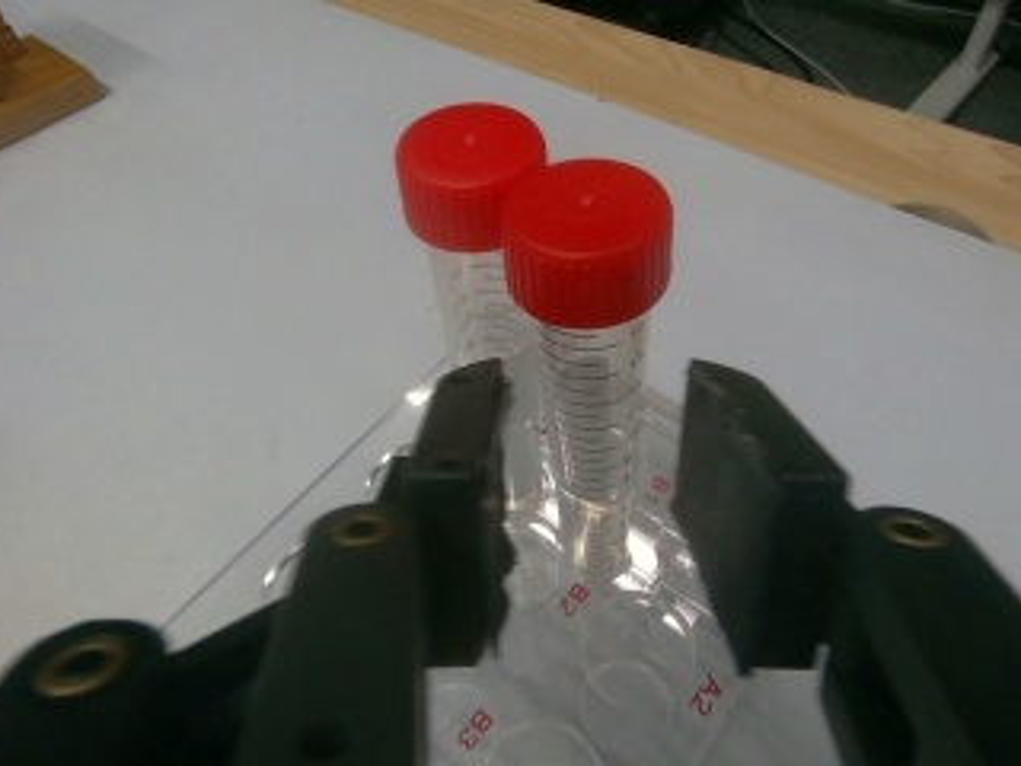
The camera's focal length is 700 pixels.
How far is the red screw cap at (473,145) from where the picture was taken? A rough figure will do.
4 in

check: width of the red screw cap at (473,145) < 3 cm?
Yes

